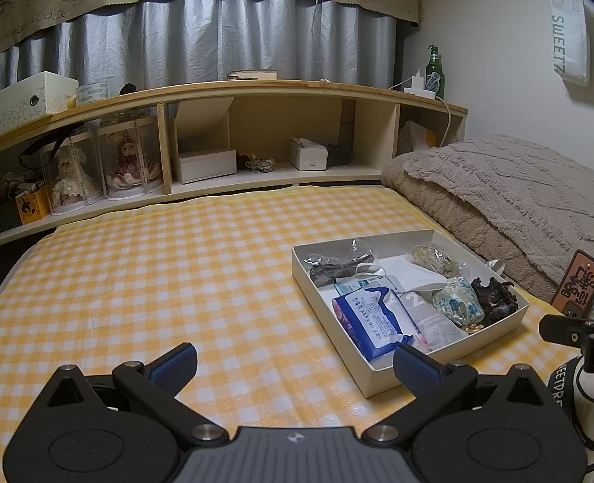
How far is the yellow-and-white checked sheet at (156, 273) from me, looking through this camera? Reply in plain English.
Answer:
About 48.1 cm.
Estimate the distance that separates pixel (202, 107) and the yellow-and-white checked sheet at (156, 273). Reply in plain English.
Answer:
Close to 52.0 cm.
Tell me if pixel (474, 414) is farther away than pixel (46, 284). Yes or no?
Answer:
No
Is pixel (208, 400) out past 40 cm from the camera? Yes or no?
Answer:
No
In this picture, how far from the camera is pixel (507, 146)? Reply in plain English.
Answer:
Pixel (507, 146) sits about 63.6 cm away.
